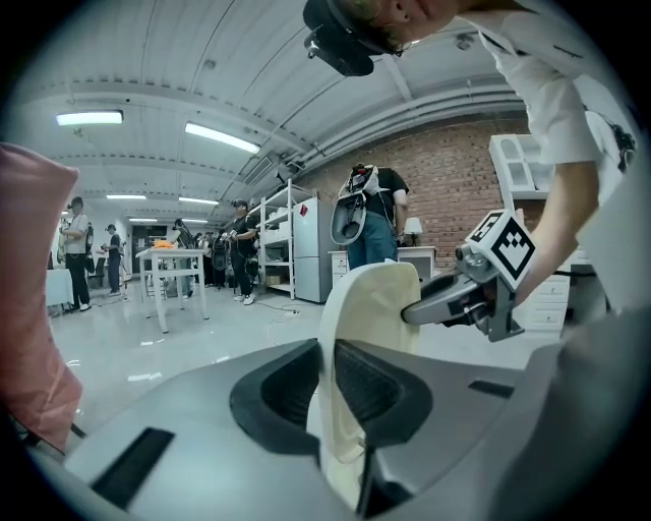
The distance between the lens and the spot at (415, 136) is 162.9 cm.
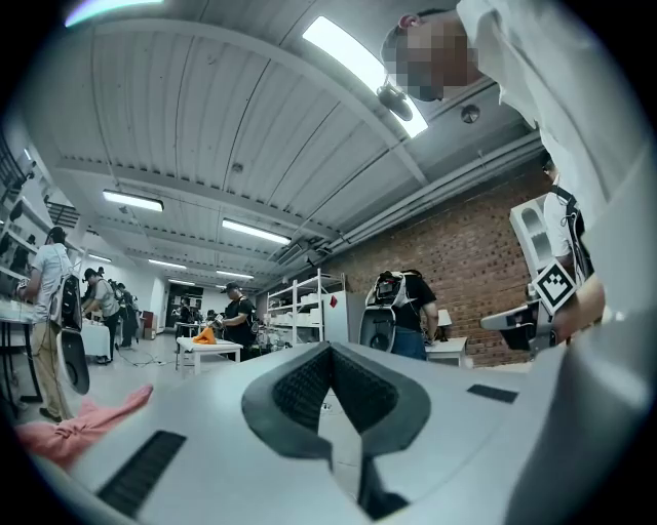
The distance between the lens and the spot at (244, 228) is 233.7 cm.
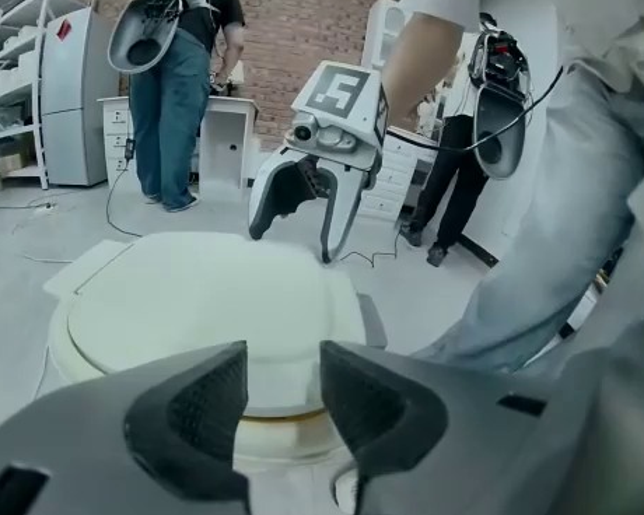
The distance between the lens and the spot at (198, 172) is 163.5 cm.
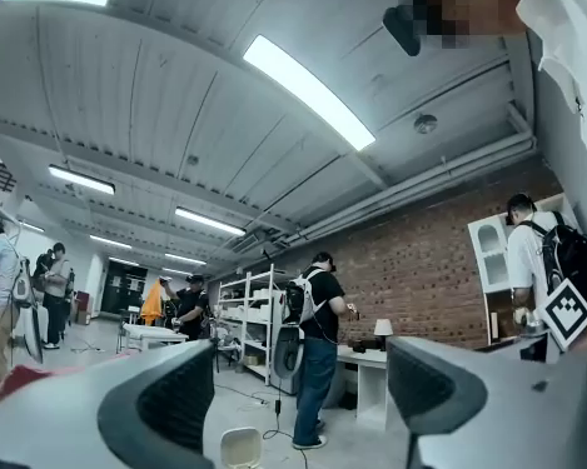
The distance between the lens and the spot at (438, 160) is 199.3 cm.
